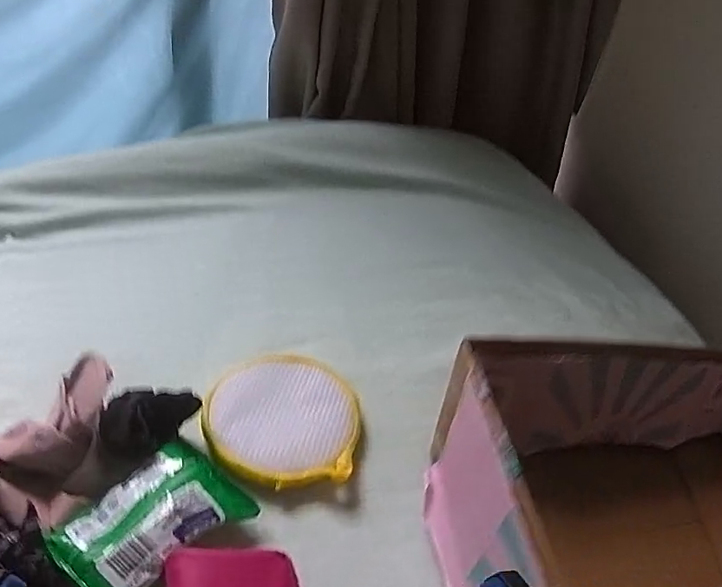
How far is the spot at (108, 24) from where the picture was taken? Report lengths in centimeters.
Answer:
Approximately 73.6 centimeters
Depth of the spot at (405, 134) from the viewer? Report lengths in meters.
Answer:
Approximately 0.699 meters
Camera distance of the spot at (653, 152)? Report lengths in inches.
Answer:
Approximately 27.3 inches
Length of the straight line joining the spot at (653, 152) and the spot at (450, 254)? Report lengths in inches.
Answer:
Approximately 17.0 inches
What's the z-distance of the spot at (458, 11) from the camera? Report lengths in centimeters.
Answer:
Approximately 75.7 centimeters
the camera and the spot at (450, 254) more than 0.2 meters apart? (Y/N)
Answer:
Y
